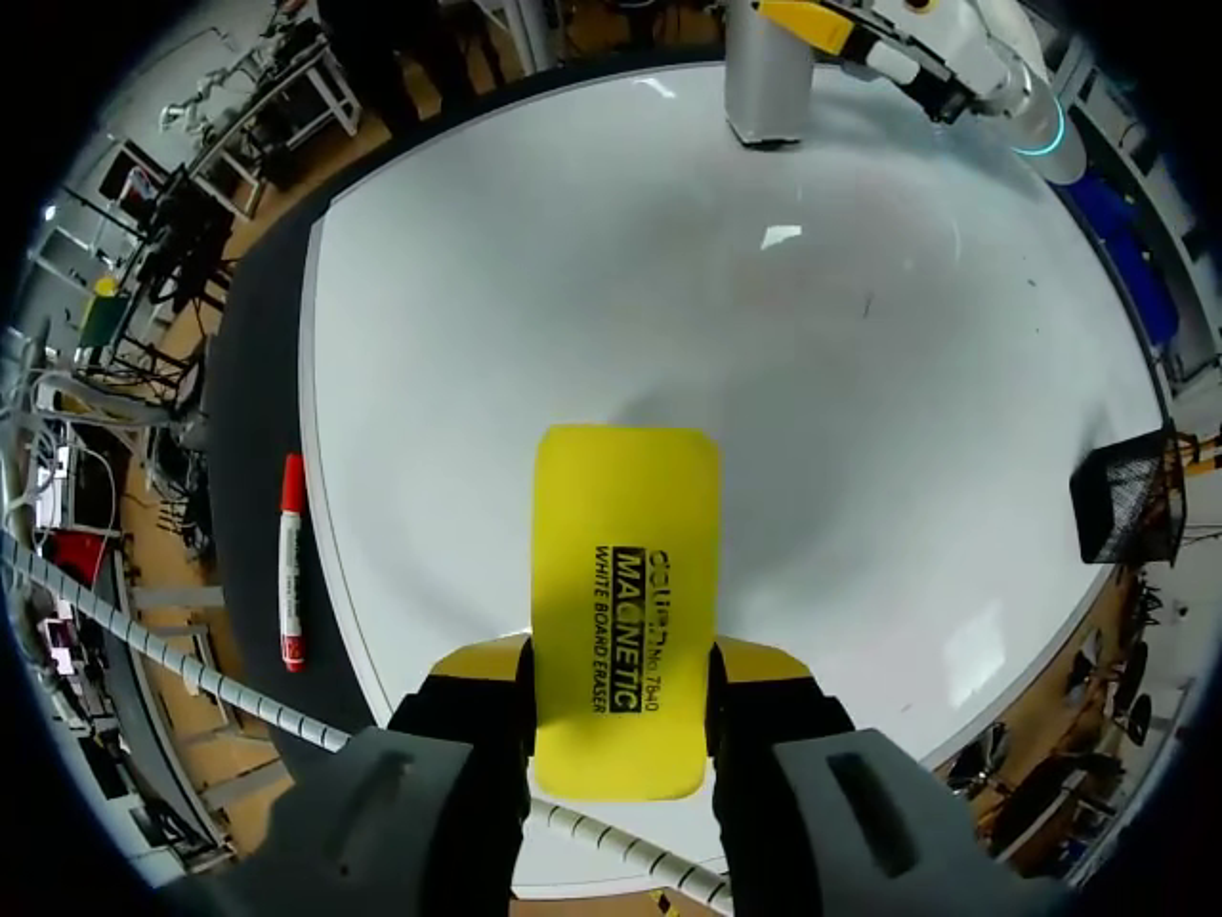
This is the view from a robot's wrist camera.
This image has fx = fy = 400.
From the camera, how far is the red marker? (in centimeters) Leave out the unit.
19.3
